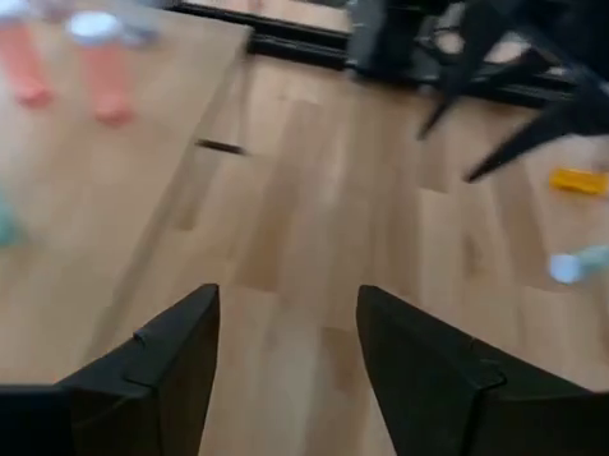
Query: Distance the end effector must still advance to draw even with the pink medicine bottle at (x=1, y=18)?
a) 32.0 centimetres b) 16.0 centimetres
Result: b) 16.0 centimetres
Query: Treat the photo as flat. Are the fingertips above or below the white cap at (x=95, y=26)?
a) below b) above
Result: a) below
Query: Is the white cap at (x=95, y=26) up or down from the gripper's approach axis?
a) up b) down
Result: a) up
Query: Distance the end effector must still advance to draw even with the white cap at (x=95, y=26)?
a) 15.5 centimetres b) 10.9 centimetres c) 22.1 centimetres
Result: a) 15.5 centimetres
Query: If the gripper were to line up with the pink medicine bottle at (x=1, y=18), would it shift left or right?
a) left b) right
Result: a) left
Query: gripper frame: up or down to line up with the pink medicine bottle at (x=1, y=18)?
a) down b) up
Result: b) up
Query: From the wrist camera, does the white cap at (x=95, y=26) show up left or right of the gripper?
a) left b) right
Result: a) left
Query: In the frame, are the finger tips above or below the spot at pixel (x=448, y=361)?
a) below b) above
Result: b) above
